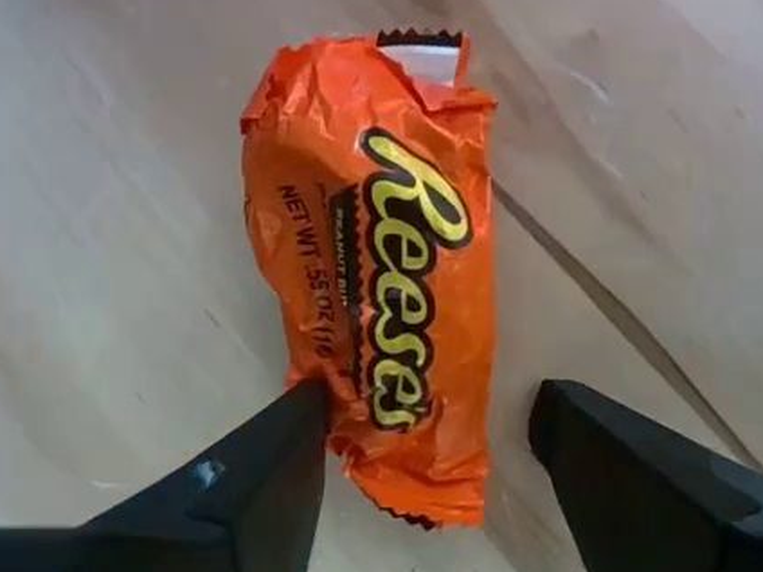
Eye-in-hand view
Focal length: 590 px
- Could a parallel gripper set to 3.6 inches close around the orange candy at [384, 270]? (yes/no)
- Yes.
- how long is the orange candy at [384, 270] actually, not in the image
- 2.9 inches.
- Estimate depth: the orange candy at [384, 270].
- 3.3 inches.
